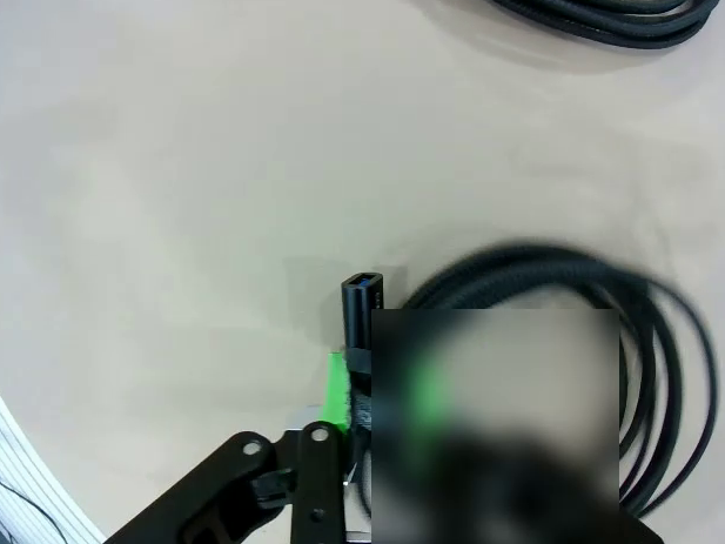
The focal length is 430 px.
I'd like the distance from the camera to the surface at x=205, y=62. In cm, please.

14.1 cm or so.

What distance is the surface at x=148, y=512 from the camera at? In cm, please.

That's 7.5 cm.

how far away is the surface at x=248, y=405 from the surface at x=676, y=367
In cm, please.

~18.0 cm

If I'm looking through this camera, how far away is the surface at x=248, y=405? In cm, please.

About 16.5 cm.

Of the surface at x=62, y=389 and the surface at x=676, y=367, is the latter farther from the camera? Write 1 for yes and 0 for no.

0

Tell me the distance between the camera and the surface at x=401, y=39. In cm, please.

It's 13.4 cm away.

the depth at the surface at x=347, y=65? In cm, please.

Depth: 13.7 cm.

